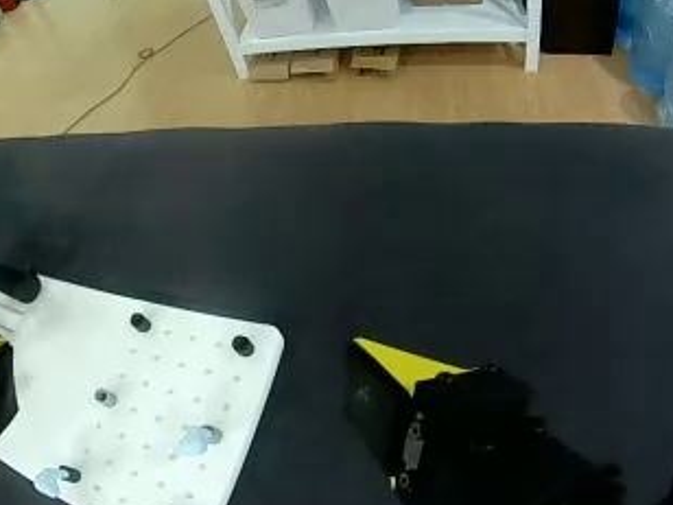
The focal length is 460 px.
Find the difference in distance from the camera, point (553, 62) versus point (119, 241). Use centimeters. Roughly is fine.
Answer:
Estimated 112 cm.
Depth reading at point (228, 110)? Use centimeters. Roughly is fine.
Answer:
Estimated at 165 cm.
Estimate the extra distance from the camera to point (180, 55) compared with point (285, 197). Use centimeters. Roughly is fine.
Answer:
Approximately 158 cm.
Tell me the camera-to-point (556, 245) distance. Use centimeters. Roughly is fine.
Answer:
Roughly 30 cm from the viewpoint.
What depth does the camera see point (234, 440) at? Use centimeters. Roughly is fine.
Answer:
25 cm.
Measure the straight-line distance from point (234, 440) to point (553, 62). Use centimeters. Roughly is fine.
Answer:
It's about 169 cm.
